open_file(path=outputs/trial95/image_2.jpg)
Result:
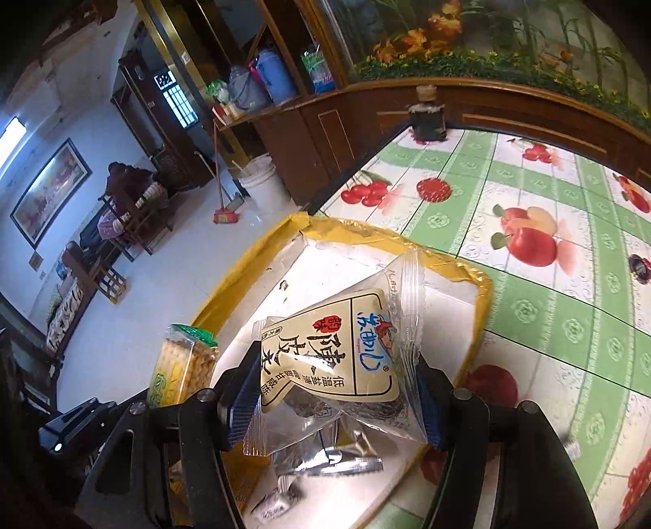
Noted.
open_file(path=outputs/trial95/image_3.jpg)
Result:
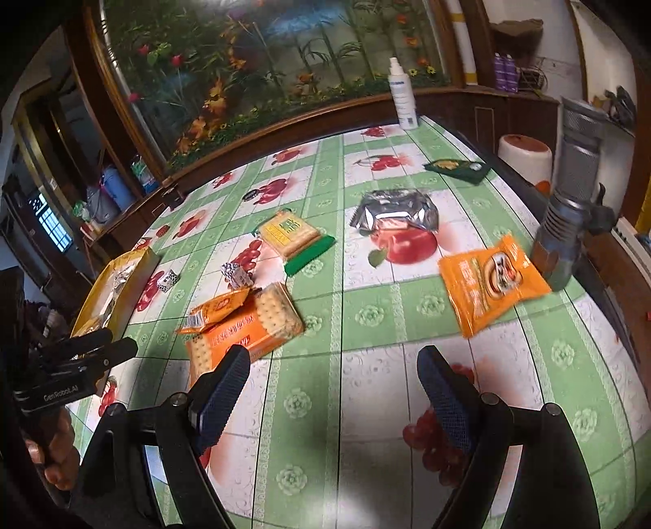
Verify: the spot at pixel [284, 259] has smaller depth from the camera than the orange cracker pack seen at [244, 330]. no
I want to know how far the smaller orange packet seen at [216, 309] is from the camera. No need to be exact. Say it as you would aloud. two hundred eight millimetres
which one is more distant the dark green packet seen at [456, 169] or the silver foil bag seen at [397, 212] the dark green packet
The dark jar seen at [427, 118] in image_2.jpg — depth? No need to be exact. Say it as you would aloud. three hundred thirteen millimetres
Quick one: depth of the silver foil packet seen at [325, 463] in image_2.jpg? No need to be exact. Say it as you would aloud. one hundred eighteen millimetres
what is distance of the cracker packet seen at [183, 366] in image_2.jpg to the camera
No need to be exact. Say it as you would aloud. one hundred twenty-three millimetres
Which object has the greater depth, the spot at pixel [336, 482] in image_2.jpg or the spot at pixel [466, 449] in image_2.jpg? the spot at pixel [336, 482] in image_2.jpg
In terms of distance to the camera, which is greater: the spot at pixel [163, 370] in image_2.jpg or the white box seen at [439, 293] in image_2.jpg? the white box seen at [439, 293] in image_2.jpg
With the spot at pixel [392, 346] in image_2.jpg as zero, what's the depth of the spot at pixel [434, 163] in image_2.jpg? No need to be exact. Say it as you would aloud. two hundred fourteen millimetres
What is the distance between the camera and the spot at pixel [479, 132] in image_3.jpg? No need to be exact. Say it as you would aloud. nine hundred ninety-six millimetres
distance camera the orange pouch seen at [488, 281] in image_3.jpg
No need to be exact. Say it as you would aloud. one hundred sixty-two millimetres
